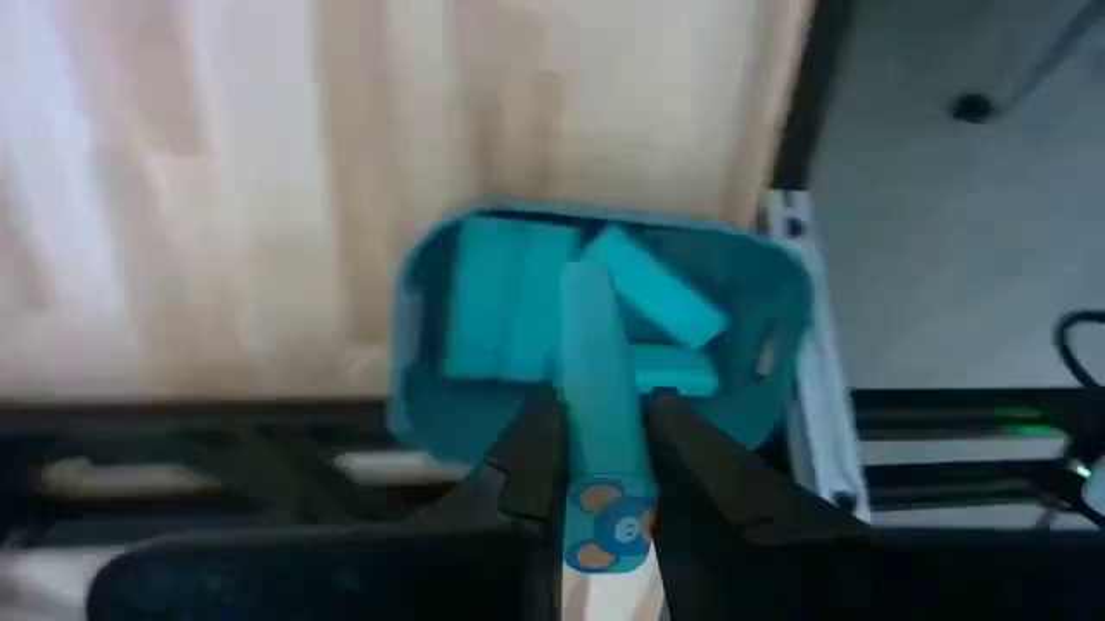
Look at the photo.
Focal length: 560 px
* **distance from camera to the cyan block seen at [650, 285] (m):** 0.242
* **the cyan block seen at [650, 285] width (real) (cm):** 2.2
